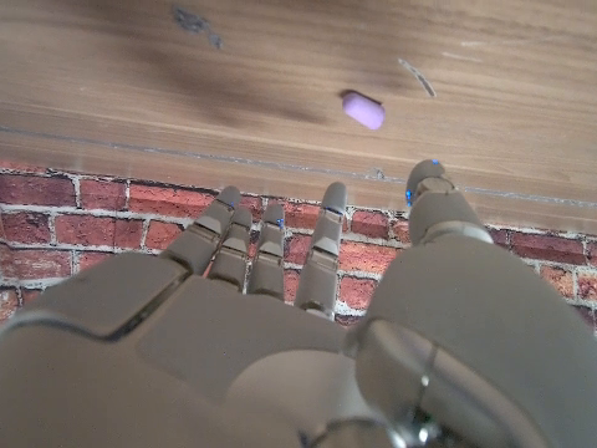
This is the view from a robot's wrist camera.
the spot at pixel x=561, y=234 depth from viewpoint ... 669 mm.
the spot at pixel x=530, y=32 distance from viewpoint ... 105 mm.
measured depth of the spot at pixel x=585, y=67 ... 120 mm.
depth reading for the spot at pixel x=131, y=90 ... 180 mm.
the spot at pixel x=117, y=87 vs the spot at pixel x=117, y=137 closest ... The spot at pixel x=117, y=87.
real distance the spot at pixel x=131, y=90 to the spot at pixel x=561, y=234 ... 883 mm.
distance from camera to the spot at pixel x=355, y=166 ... 296 mm.
